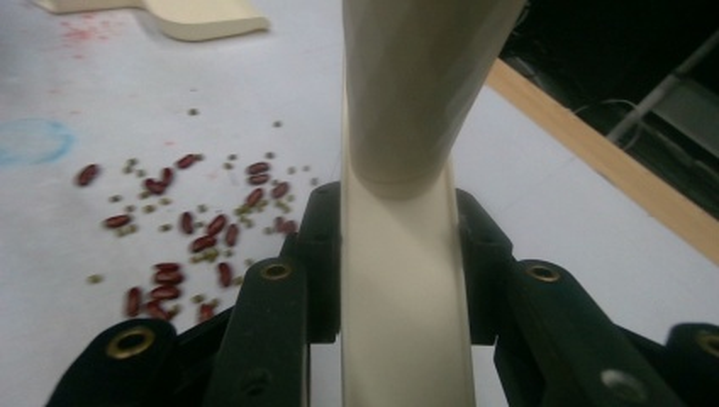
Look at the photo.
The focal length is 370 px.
3D distance between the brush near (x=404, y=270) and pixel (x=336, y=229) - 2 cm
pixel (x=596, y=87) z-depth - 150 cm
the brush near (x=404, y=270) camera range - 8 cm
measured distance pixel (x=640, y=117) to pixel (x=628, y=27) - 34 cm
pixel (x=202, y=134) camera distance - 28 cm
spatial distance pixel (x=677, y=133) to pixel (x=202, y=134) - 163 cm
nearer item, pixel (x=336, y=229) vs pixel (x=677, y=133) - pixel (x=336, y=229)
